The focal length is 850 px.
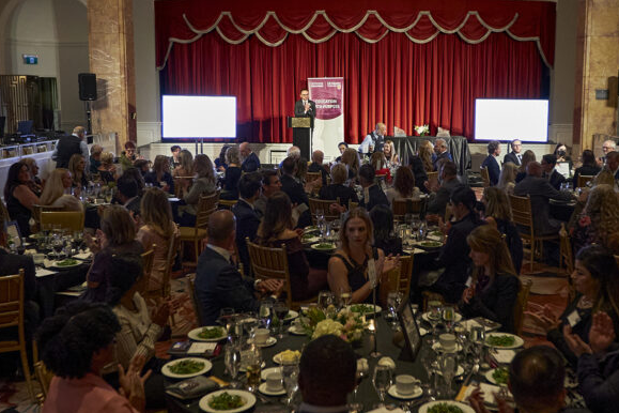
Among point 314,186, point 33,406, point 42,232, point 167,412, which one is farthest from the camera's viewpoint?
point 314,186

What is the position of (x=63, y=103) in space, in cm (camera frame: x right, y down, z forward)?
(-576, -240, 2034)

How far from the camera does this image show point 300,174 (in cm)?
1111

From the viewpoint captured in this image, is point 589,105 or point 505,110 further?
point 505,110

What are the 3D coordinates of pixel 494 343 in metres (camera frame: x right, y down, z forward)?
(0.87, 0.65, 3.93)

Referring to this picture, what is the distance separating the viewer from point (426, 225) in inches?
287

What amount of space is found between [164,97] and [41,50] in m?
3.88

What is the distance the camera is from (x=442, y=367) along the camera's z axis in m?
3.32

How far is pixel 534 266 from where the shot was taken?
30.3 feet

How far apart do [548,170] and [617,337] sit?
8.44 meters

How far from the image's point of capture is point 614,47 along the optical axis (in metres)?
14.6

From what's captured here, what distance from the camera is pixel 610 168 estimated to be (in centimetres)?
1058

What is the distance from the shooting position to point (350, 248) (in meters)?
5.27

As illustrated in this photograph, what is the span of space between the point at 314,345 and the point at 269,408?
2.65 feet

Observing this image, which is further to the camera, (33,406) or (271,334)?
(33,406)

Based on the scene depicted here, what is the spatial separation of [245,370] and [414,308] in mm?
1280

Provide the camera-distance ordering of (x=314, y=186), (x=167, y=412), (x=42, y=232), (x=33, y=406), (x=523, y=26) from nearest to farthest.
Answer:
(x=167, y=412) → (x=33, y=406) → (x=42, y=232) → (x=314, y=186) → (x=523, y=26)

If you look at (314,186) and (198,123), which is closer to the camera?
(314,186)

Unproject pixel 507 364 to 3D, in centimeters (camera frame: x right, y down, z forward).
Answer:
(86, 69, 362)

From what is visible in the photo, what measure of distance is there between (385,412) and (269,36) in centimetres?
1579

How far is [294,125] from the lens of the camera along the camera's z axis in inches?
677

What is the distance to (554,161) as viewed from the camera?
11.5 metres

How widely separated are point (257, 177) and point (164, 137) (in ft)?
31.2
